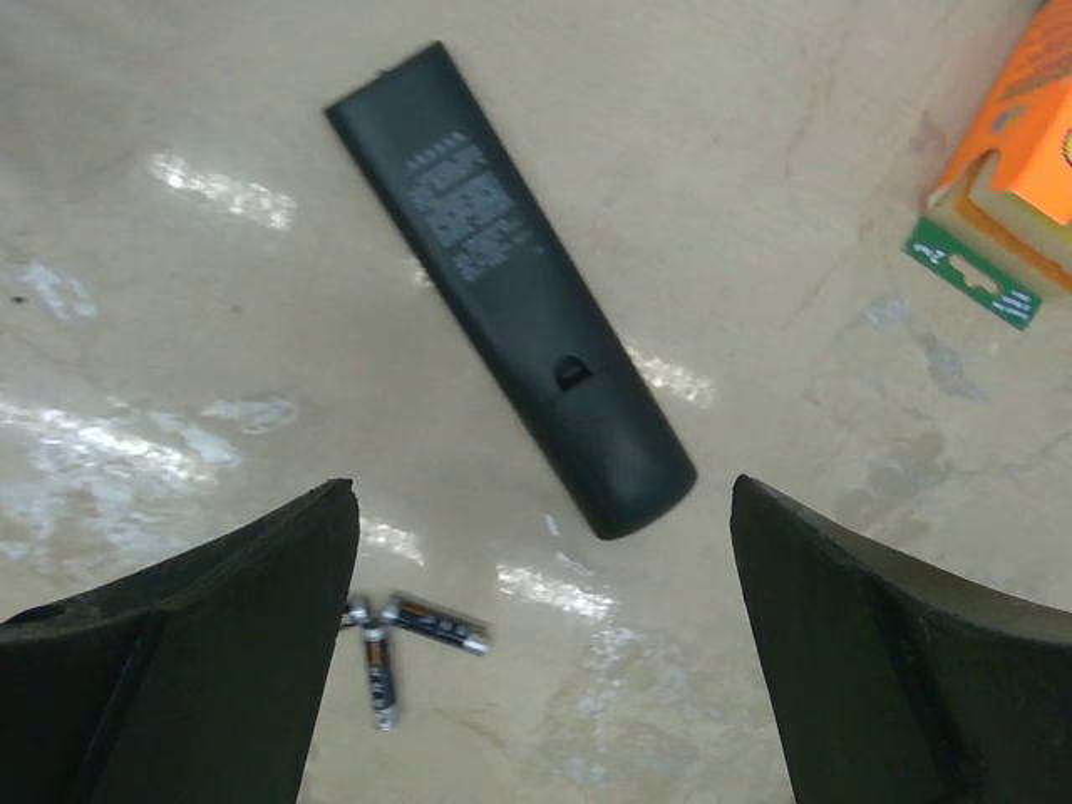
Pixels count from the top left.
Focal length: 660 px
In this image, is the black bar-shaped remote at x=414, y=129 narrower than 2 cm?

no

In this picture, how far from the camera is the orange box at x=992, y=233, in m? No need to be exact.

0.25 m

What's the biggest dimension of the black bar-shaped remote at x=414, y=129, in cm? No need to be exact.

18 cm

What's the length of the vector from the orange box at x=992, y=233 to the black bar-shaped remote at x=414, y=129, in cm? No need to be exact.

22 cm

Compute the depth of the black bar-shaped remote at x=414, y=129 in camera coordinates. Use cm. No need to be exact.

21 cm

